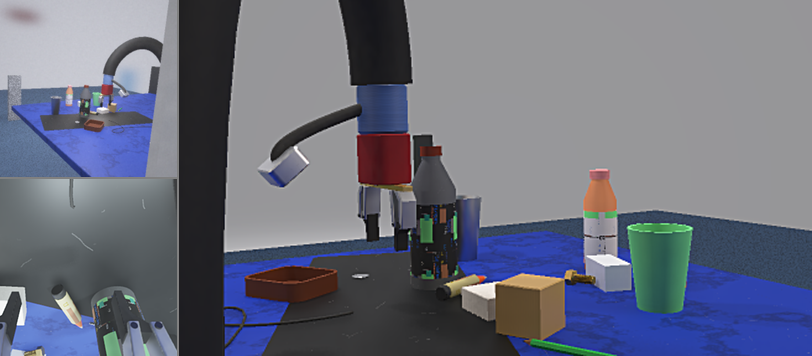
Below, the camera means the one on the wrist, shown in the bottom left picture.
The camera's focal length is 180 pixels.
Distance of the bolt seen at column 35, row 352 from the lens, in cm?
33.5
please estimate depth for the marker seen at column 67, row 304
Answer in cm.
23.5
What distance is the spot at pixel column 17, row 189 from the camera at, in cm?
14.8
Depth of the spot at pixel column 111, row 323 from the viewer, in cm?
20.9
